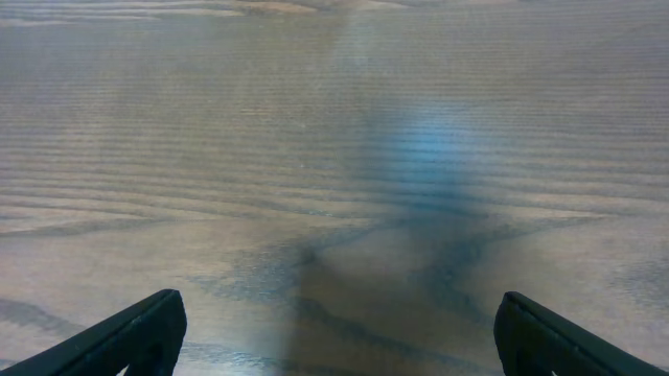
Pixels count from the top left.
**Could you work out the distance between the point at 116,236 and the point at 456,306, in centimetres?**
20.1cm.

**Estimate the distance from the camera to the point at 116,236. Report lengths in centimetres.**
20.5cm.

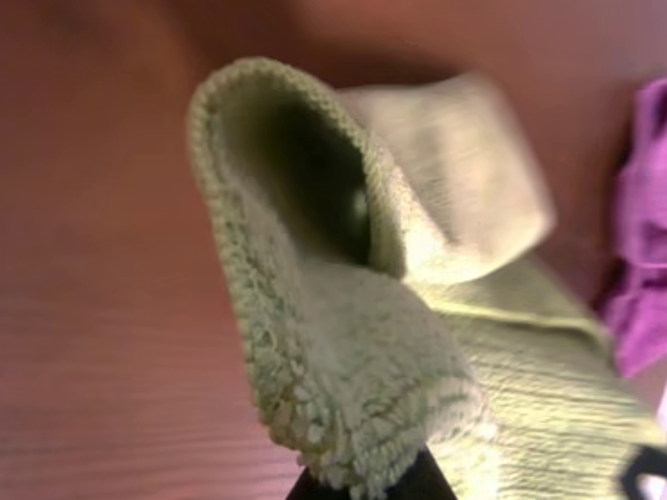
**Could you work out the distance between the point at 299,495 and the point at 56,90, in centimetres?**
14.6cm.

**Estimate the distance from the camera to the point at 56,90. Report lengths in centimetres.**
17.0cm.

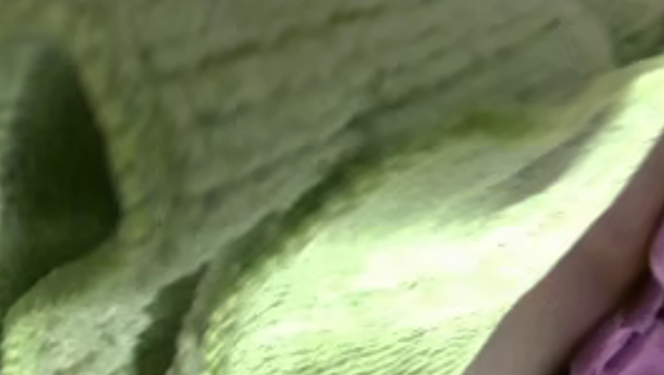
**Could you work out the distance between the point at 398,46 and the point at 31,129, in centimetres?**
4.0cm.

**Estimate the distance from the camera to the point at 559,46. Report lengths in centimetres.**
11.6cm.

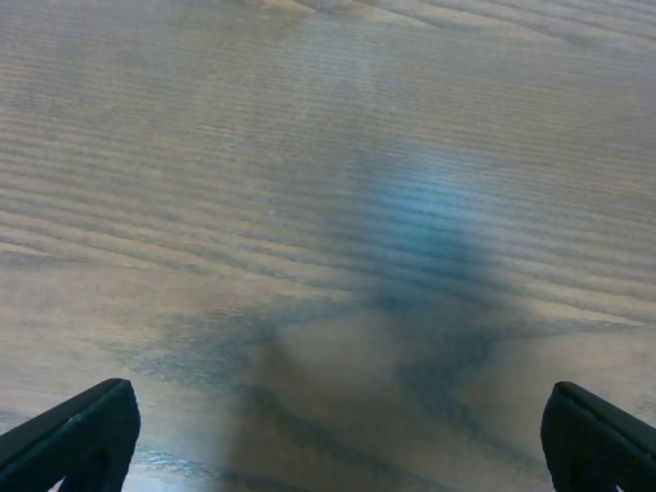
**Could you work out the distance between the point at 238,176 and the point at 104,335, in centimetres?**
9.4cm.

**Estimate the distance from the camera to the point at 45,58. Report lengths in centimetres.**
25.0cm.

